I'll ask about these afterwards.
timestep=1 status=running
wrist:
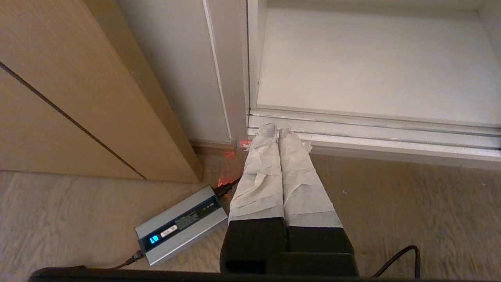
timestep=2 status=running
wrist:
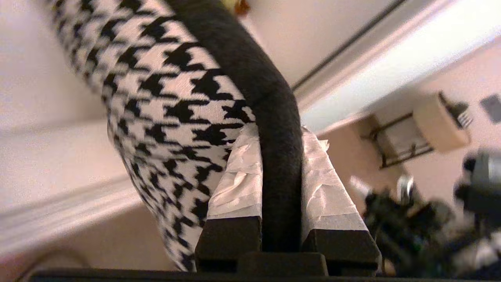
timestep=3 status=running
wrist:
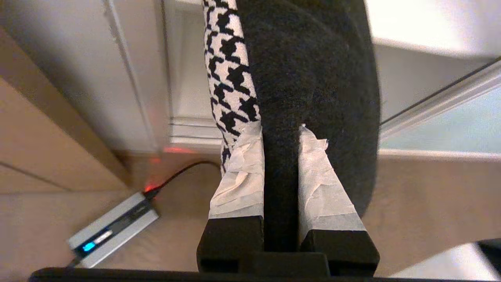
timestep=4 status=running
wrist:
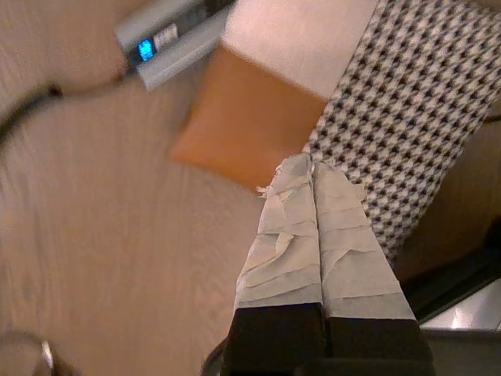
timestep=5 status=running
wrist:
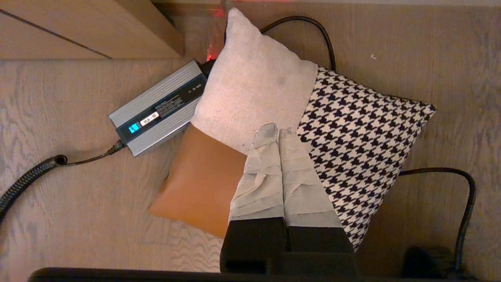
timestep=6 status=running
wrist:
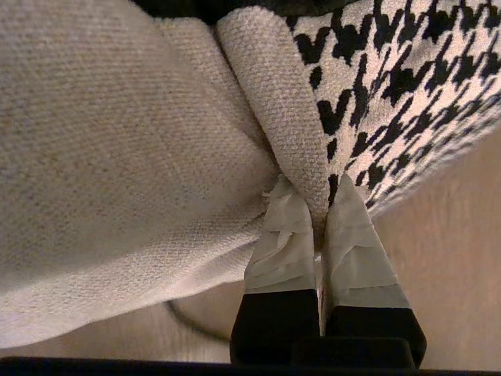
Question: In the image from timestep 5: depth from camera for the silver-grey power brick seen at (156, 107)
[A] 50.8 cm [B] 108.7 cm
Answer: [A] 50.8 cm

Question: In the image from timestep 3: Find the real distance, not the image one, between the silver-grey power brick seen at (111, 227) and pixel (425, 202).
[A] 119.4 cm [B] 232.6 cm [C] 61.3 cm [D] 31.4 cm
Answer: [A] 119.4 cm

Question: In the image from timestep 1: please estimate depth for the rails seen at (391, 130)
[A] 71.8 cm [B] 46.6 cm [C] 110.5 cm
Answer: [A] 71.8 cm

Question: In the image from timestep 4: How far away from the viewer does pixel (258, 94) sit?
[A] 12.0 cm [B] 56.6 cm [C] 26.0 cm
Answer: [B] 56.6 cm

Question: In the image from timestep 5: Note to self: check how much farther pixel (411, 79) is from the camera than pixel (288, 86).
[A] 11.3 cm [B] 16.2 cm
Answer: [A] 11.3 cm

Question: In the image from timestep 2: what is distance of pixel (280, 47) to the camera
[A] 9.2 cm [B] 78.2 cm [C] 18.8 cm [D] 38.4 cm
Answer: [B] 78.2 cm

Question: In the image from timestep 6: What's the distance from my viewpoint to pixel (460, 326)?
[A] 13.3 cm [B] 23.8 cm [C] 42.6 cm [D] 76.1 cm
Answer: [D] 76.1 cm

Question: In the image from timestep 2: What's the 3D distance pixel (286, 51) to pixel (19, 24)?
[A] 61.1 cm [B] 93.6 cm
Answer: [A] 61.1 cm

